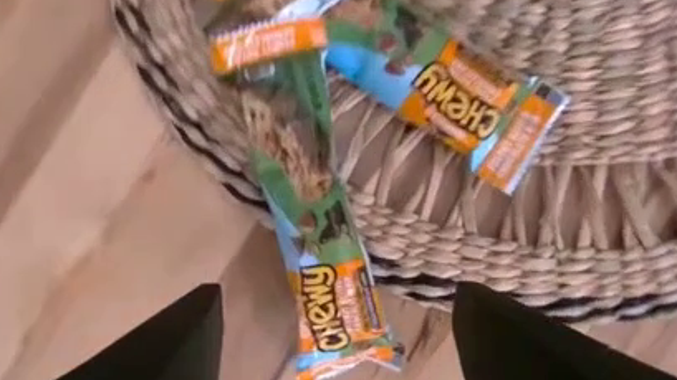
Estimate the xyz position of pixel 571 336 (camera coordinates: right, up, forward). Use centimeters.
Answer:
(3.4, -2.1, 8.1)

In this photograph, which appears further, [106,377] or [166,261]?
[166,261]

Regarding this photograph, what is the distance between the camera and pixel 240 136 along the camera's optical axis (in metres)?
0.211

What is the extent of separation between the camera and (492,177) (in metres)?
0.207

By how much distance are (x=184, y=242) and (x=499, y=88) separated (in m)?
0.131

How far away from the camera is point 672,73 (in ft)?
0.721

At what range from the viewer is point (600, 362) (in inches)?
2.88

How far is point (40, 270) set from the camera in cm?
20.7

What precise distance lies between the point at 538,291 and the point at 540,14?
10.7 cm

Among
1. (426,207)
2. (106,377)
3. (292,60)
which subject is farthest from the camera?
(426,207)

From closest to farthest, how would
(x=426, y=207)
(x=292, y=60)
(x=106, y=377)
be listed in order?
1. (x=106, y=377)
2. (x=292, y=60)
3. (x=426, y=207)

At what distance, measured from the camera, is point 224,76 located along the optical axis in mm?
196

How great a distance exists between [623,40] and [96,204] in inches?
8.44

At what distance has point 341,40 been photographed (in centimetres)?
19.6

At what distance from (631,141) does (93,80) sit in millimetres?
211

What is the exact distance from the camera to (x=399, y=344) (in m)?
0.210

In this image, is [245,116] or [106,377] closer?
[106,377]

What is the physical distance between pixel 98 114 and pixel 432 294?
150 millimetres

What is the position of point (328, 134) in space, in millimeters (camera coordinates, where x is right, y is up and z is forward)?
(-4, 19, 192)

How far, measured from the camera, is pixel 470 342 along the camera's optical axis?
0.322ft

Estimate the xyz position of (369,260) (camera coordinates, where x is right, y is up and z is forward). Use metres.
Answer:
(0.012, -0.028, 0.214)

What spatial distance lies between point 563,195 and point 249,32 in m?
0.134
